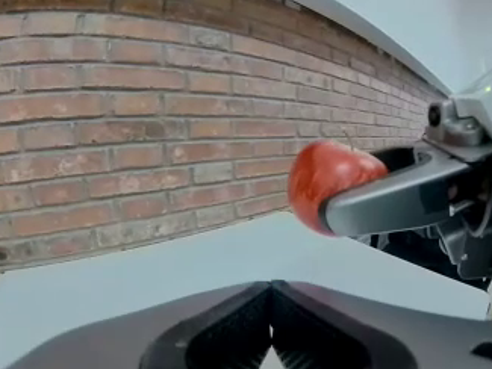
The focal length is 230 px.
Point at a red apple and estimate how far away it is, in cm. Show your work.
Pixel: (321, 185)
Endpoints: (296, 215), (355, 149)
Span in pixels = √((355 − 296)² + (215 − 149)²) = 89 px
Physical span ≈ 6.3 cm
Distance from the camera = focal length × physical span ÷ span in pixels = 230 × 6.3 ÷ 89 = 16.3 cm
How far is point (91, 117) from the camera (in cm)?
40.2
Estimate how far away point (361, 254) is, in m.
0.493
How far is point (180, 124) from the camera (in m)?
0.526
